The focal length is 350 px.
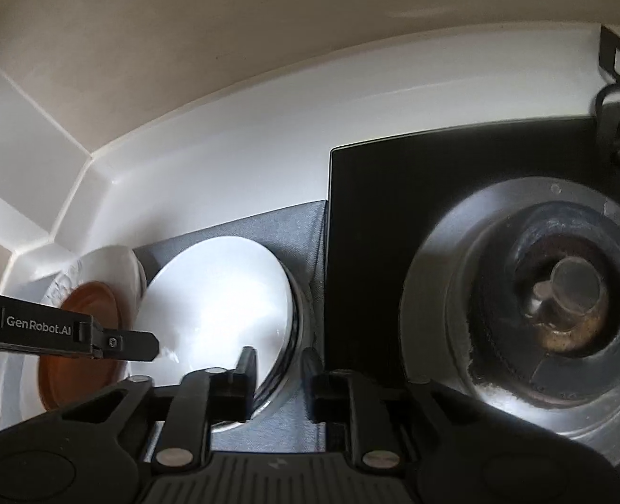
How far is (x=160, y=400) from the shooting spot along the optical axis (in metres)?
0.078

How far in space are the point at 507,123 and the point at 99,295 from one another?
1.411 feet

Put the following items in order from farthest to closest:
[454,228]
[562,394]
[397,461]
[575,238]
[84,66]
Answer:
[84,66]
[454,228]
[575,238]
[562,394]
[397,461]

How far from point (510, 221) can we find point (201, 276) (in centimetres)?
18.3

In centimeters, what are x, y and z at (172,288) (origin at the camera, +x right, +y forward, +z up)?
(-8.2, 19.8, -2.1)

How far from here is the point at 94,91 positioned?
0.352 meters

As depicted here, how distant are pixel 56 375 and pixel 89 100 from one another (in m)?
0.345

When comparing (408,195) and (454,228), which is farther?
(408,195)

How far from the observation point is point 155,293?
0.648 feet

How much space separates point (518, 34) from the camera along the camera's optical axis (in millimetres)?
255

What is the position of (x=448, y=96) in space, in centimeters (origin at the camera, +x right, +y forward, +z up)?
(13.9, 30.5, 15.4)

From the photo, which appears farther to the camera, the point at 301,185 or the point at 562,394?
the point at 301,185

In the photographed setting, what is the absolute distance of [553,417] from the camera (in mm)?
144

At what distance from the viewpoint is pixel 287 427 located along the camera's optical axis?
0.673ft

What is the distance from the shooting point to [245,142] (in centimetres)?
38.5

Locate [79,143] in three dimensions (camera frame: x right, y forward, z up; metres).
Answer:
(-0.341, 0.428, 0.170)

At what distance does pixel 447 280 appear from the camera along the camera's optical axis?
215 mm

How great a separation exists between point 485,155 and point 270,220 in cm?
19.1

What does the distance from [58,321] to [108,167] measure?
1.365 feet

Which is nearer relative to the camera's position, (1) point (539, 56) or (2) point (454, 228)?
(2) point (454, 228)

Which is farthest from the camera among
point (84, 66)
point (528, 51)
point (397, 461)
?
point (84, 66)

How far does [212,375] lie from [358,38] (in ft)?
1.104

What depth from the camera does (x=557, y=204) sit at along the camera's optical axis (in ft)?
0.565
